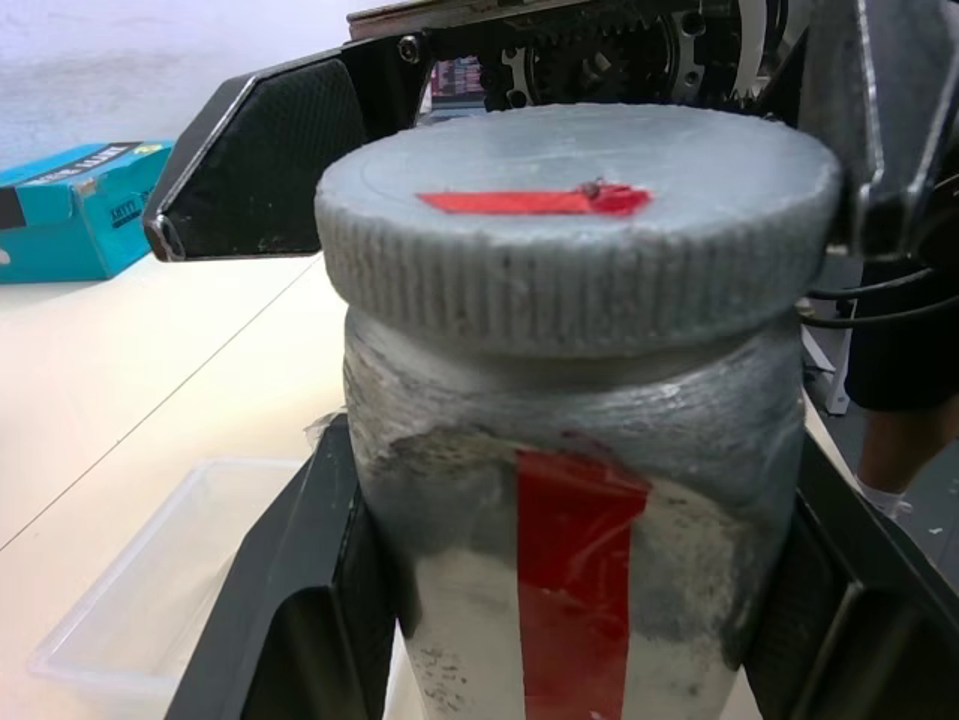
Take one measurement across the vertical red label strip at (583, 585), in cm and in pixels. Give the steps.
Actual span ≈ 1.1 cm
Edge pixels: (519, 585), (628, 585)
Apparent span = 628 − 519 = 109 px
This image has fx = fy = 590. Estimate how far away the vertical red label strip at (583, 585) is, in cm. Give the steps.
Depth = focal length × actual span ÷ apparent span = 590 × 1.1 ÷ 109 = 6.0 cm
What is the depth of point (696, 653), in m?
0.065
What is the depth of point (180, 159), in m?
0.073
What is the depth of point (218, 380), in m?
0.420
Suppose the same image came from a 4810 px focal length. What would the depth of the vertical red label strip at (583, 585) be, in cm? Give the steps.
Depth = focal length × actual span ÷ apparent span = 4810 × 1.1 ÷ 109 = 48.5 cm
